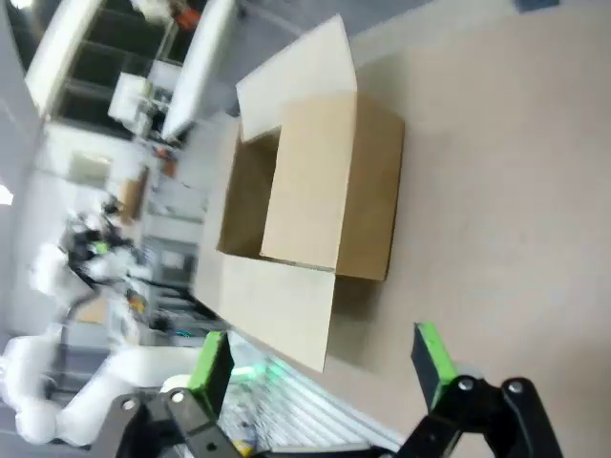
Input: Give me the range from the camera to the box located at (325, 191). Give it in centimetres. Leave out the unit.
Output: 43.7
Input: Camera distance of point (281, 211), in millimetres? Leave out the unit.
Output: 473
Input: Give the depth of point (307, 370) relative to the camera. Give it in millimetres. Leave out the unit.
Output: 579
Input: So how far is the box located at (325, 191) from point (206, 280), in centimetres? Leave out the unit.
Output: 67.1
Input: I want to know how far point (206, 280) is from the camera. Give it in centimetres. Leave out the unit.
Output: 99.5
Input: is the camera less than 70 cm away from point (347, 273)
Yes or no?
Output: yes
